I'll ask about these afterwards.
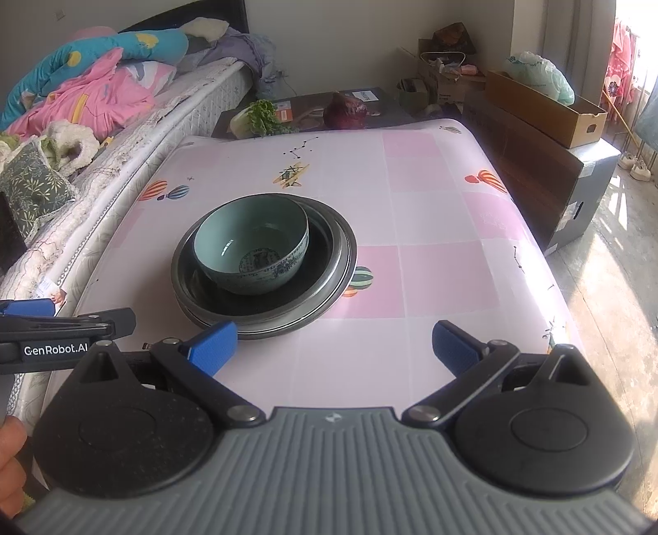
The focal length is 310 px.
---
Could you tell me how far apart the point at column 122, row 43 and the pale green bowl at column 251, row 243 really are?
Approximately 1.060 m
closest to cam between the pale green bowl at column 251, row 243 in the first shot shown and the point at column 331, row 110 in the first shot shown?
The pale green bowl at column 251, row 243 in the first shot shown
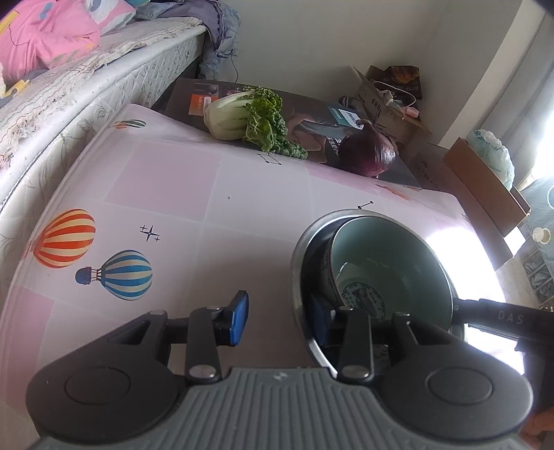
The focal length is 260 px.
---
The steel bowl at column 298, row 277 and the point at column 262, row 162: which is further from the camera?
The point at column 262, row 162
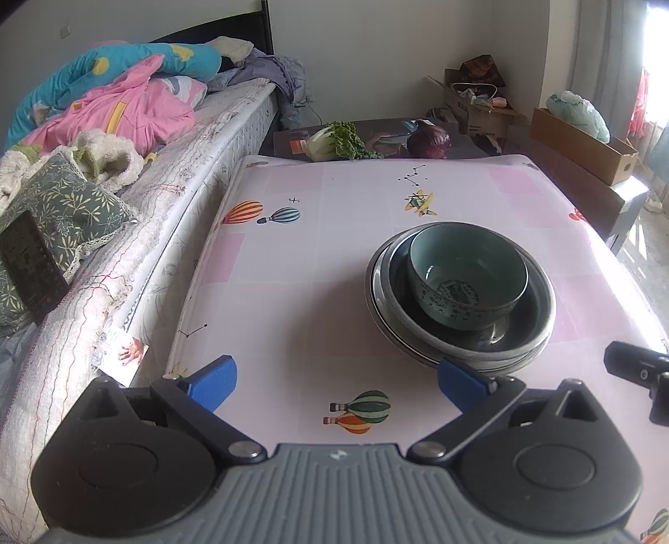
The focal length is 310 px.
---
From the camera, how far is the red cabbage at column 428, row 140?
Approximately 0.620 m
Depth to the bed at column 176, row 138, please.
Approximately 0.685 m
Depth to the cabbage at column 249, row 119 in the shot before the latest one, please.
Approximately 0.333 m
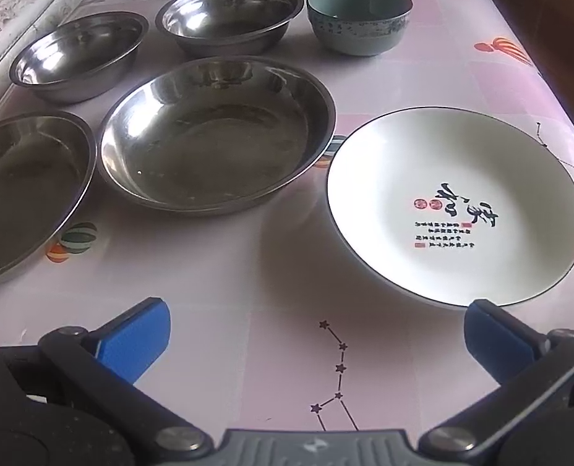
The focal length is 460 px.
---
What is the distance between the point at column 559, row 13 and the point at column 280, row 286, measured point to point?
Approximately 1.006 m
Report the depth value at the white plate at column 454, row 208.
Approximately 0.330 m
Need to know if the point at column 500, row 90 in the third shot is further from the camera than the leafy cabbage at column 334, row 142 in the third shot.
Yes
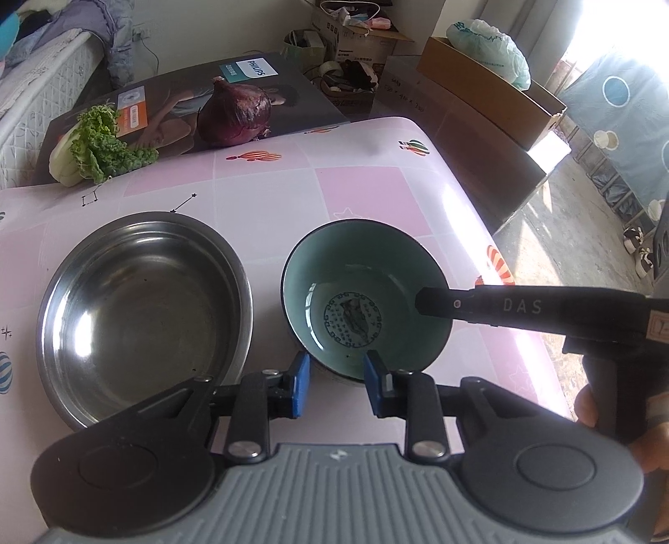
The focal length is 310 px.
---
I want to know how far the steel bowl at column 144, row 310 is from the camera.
Approximately 0.210 m
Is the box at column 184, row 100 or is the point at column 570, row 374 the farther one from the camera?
The point at column 570, row 374
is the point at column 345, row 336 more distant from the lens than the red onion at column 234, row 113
No
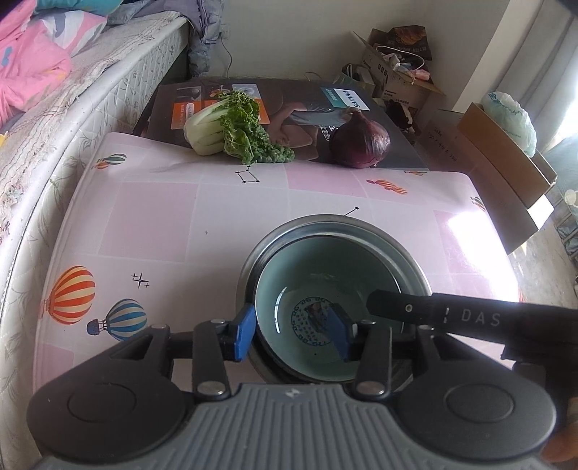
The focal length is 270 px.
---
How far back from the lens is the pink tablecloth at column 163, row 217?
Approximately 0.266 m
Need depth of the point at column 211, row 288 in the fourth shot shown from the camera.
Approximately 0.304 m
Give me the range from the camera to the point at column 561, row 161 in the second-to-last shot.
Approximately 0.676 m
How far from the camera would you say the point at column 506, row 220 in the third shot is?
Approximately 0.423 m
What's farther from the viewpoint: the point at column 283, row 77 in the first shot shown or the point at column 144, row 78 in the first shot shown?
The point at column 283, row 77 in the first shot shown
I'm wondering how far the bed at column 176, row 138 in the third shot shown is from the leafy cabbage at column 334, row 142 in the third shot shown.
Approximately 0.437 m
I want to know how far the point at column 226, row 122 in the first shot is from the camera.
Approximately 0.829 m
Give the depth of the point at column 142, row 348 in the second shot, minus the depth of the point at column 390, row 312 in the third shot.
-0.196 m
